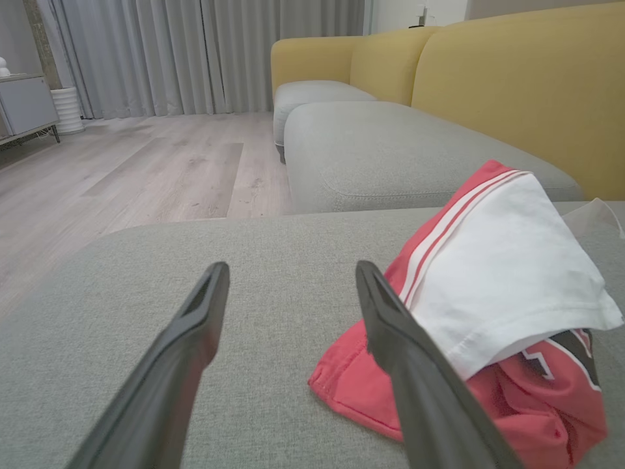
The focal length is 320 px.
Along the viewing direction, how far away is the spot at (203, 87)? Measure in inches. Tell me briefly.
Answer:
Relative to the camera, the spot at (203, 87) sits at a depth of 131.9 in.
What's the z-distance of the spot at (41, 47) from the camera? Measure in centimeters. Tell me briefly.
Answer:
The estimated depth of the spot at (41, 47) from the camera is 240.9 cm.
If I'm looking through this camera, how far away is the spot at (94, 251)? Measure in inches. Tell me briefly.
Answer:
In this image, the depth of the spot at (94, 251) is roughly 14.3 in.
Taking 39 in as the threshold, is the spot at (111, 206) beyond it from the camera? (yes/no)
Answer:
Yes
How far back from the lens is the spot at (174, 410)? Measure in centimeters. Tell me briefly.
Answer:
The camera sees the spot at (174, 410) at a depth of 5.8 cm.
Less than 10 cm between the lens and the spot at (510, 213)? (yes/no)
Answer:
No
